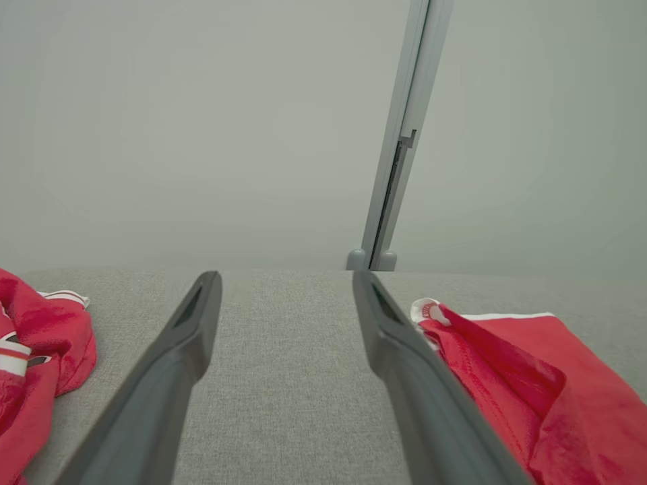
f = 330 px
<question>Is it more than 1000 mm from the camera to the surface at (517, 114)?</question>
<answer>no</answer>
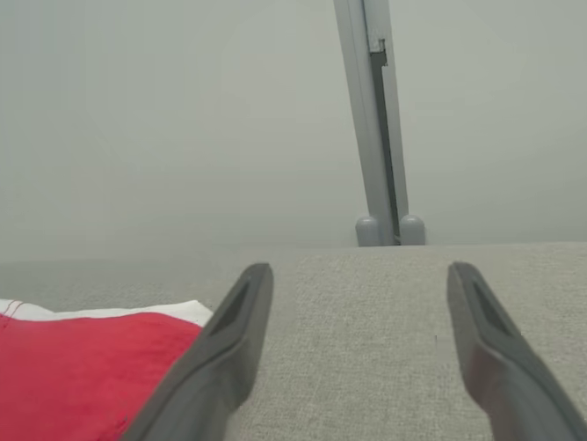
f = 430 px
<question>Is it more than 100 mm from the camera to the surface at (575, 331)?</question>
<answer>yes</answer>
